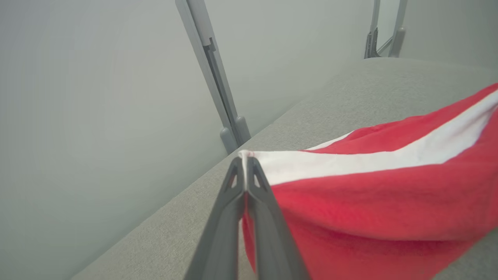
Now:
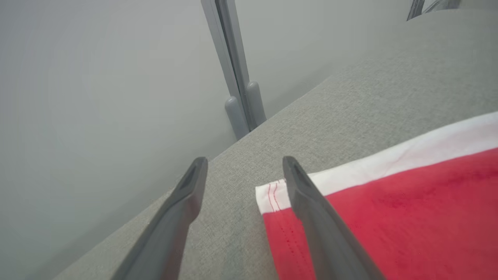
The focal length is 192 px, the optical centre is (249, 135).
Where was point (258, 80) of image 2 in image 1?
[245, 114]
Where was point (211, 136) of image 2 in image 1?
[209, 158]
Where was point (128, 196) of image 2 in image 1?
[146, 207]
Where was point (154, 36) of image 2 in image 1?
[170, 91]
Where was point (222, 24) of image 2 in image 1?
[215, 78]
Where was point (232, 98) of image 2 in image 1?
[225, 129]
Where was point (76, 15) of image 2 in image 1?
[124, 82]
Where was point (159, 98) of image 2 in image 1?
[172, 131]
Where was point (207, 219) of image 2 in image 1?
[208, 193]
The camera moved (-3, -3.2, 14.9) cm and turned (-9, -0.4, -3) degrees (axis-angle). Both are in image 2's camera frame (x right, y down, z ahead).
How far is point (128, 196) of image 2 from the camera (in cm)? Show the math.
Same point in image 1: (146, 207)
Lens distortion: small
With the camera's turn undone = (146, 207) rotated by (9, 0.4, 3) degrees = (149, 169)
Shift in y = 169 - 196 = -27 px
Pixels from centre = 169 - 135 = 34 px
Depth = (focal length * move down - pixels from centre * move ahead) / shift = (192 * (-3.2) - 34 * 14.9) / (-27) = (-614.4 - 506.6) / (-27) = -1121 / (-27) = 41.5 cm
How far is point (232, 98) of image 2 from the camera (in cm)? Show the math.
Same point in image 1: (225, 129)
Lens distortion: small
With the camera's turn undone = (225, 129) rotated by (9, 0.4, 3) degrees = (227, 97)
Shift in x = 227 - 232 = -5 px, too small to triangulate
Depth by eye: about 48.7 cm
